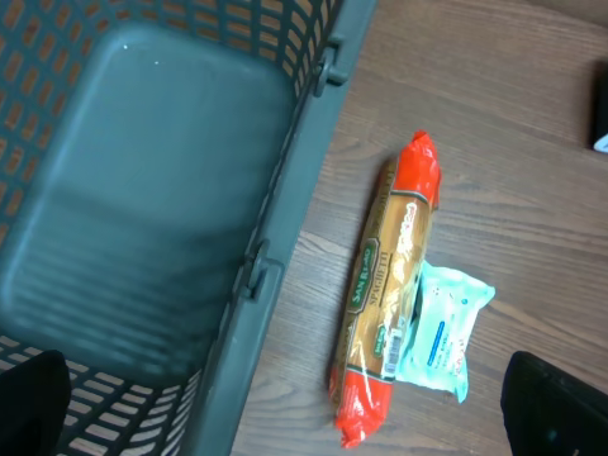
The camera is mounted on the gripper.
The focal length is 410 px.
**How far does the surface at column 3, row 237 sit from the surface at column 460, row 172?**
Roughly 0.493 m.

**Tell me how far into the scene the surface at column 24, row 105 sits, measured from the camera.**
Roughly 0.351 m.

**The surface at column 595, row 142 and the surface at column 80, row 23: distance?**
Roughly 0.585 m.

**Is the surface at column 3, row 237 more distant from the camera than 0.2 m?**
Yes.

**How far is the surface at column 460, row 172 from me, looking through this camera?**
Roughly 0.490 m.

